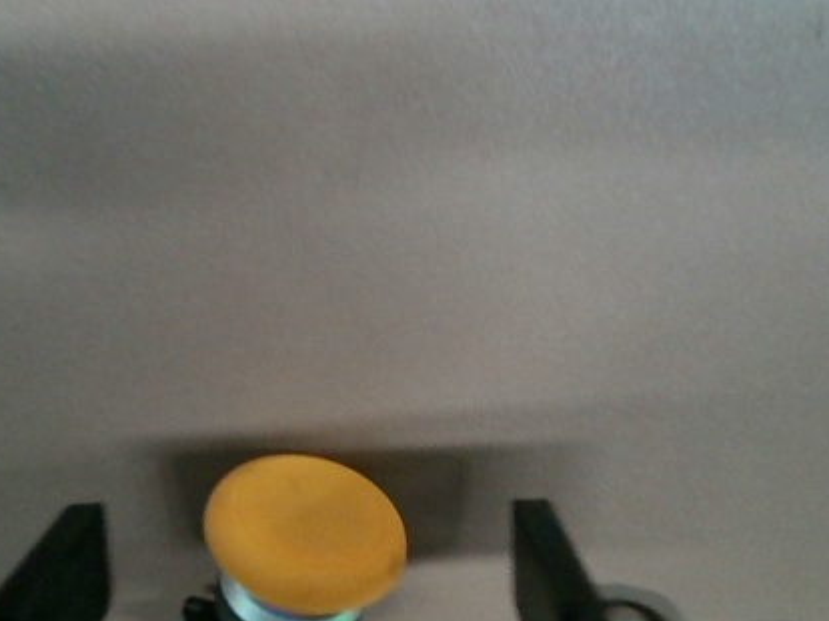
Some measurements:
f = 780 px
**Would the yellow-orange-capped button make it through a 9 centimeters-wide passage? Answer yes or no.**
yes

